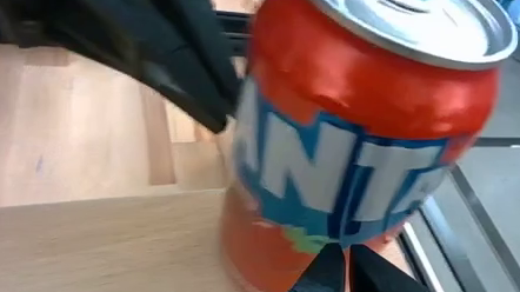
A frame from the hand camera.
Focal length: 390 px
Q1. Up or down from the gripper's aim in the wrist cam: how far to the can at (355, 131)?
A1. 0.040 meters up

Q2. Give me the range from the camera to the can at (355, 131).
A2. 0.086 meters

